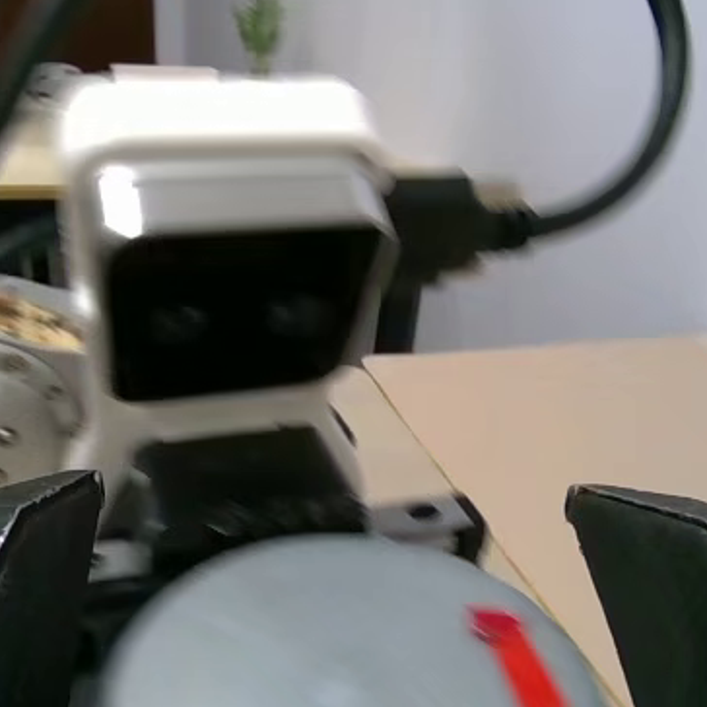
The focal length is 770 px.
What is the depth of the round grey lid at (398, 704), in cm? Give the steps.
Physical size ≈ 5.5 cm
Opposite edges: (100, 704), (605, 704)
Apparent size = 605 − 100 = 505 px
Depth = focal length × physical size ÷ apparent size = 770 × 5.5 ÷ 505 = 8.4 cm
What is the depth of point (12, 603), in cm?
7.0
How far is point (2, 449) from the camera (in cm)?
18.4
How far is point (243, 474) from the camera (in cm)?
13.7
